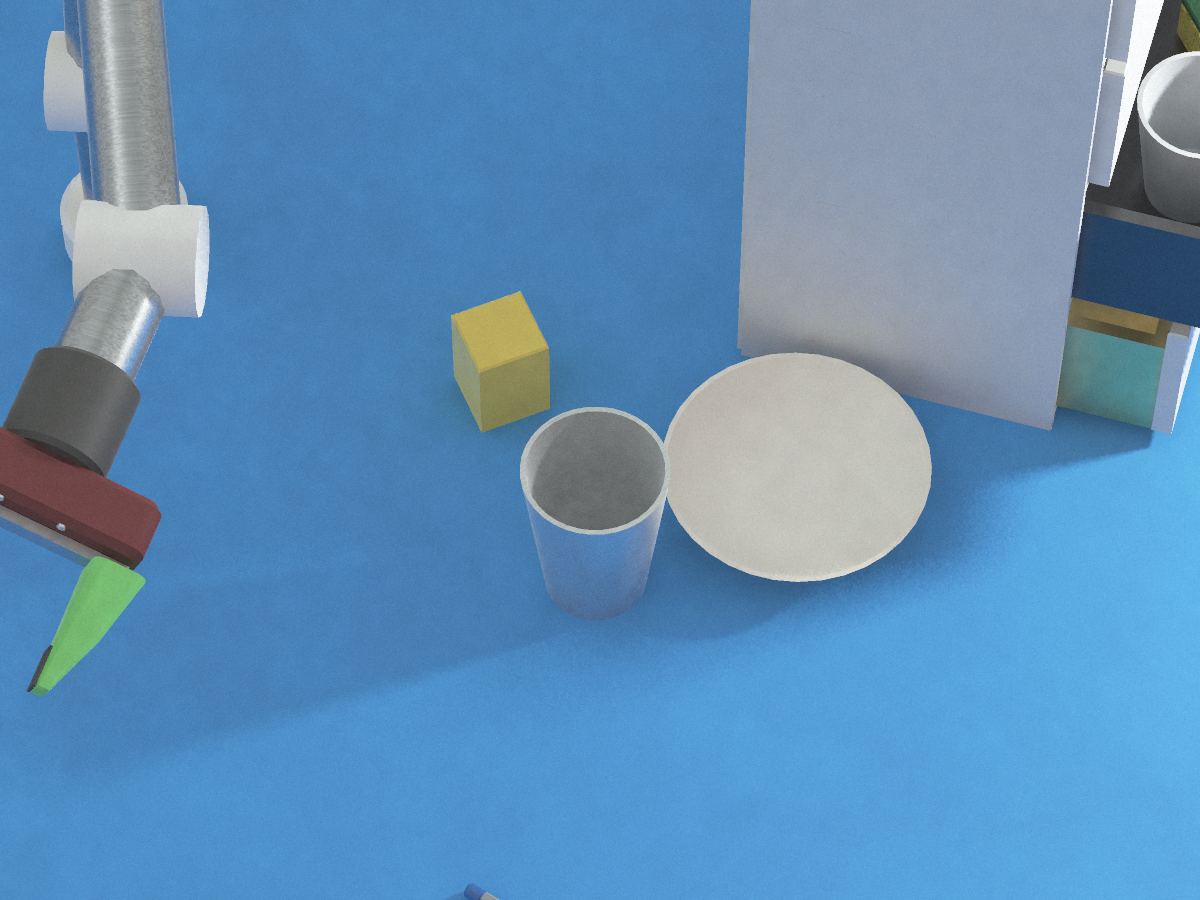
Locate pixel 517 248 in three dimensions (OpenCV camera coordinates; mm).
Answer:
(-49, -121, 2957)

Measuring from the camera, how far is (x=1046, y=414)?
9.430 feet

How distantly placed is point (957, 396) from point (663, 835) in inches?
13.07

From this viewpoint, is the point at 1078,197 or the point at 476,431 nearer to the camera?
the point at 1078,197

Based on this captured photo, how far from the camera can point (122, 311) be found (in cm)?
249.7

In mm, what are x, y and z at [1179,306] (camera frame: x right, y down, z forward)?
(325, -80, 2769)

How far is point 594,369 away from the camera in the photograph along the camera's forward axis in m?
2.910

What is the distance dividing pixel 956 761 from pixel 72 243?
61.2 centimetres

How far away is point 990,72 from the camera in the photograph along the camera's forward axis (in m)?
2.619

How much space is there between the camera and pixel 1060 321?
2.792 meters

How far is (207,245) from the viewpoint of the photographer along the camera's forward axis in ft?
8.369

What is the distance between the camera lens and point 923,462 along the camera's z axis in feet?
9.310

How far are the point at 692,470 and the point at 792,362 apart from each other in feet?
0.291

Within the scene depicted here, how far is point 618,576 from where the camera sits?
2.771 metres

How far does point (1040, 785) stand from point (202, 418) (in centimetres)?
53.8

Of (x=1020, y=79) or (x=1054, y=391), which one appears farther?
(x=1054, y=391)
